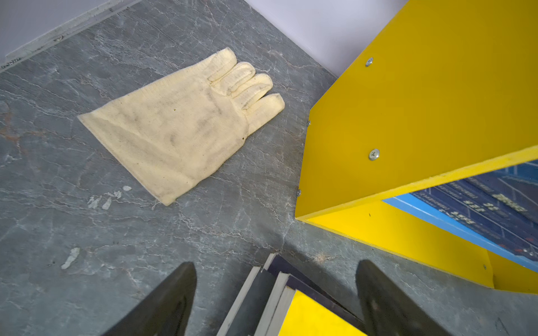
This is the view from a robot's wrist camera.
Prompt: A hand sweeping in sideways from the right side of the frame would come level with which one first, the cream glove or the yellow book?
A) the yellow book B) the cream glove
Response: A

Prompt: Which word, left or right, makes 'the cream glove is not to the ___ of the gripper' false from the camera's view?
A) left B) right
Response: A

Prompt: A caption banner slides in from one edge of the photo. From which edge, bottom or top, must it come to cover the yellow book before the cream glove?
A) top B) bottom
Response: B

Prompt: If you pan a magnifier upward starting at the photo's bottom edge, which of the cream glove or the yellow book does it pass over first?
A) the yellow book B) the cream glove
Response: A

